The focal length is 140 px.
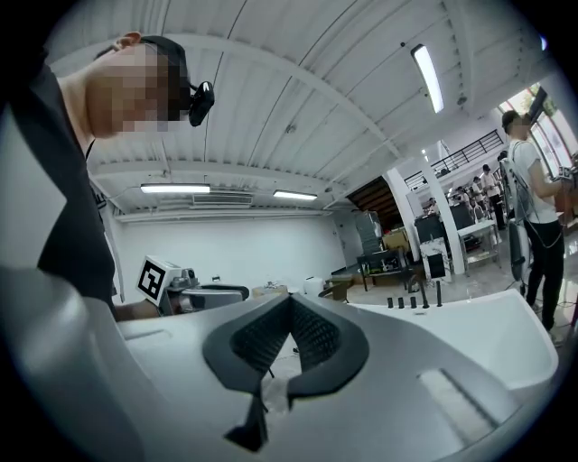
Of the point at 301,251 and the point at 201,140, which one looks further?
the point at 301,251

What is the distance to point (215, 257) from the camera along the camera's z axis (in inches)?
116.91

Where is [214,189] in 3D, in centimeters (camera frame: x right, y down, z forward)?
(-152.3, -77.2, 244.7)

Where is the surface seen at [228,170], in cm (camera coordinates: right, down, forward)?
(-101.9, -94.7, 202.2)

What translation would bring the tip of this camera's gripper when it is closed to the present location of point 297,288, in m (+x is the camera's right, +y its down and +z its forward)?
(0.191, 1.698, 3.710)

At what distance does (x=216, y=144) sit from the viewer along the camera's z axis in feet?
5.35

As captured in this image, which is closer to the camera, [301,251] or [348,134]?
[348,134]

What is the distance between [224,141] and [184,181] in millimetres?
1195

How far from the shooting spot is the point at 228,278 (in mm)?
2997

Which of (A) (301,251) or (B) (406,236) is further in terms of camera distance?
(A) (301,251)

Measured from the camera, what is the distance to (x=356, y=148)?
2.31 metres

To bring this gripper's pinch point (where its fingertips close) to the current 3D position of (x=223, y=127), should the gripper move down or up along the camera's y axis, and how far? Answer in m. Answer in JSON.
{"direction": "up", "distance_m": 1.356}

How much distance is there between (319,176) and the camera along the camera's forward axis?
3110 millimetres

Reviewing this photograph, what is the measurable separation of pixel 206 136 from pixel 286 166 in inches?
58.99

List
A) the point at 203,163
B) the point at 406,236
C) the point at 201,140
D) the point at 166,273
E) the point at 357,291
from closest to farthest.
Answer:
the point at 166,273 → the point at 201,140 → the point at 203,163 → the point at 406,236 → the point at 357,291

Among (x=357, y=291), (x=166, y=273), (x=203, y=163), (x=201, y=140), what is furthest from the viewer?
(x=357, y=291)

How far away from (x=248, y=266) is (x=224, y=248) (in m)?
0.76

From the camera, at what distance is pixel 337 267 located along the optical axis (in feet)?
15.96

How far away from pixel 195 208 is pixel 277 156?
206.4cm

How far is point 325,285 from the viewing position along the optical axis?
13.066 ft

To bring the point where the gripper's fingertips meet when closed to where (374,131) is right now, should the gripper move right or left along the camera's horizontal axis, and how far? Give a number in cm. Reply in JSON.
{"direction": "right", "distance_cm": 130.5}

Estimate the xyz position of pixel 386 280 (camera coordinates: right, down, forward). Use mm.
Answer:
(2351, 1278, 2877)

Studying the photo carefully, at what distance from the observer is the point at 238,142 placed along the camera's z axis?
5.607 ft

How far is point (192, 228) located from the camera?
2862mm

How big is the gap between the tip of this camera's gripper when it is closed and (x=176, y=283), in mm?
179

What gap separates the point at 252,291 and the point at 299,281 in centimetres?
144.0

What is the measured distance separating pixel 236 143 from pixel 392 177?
3750 millimetres
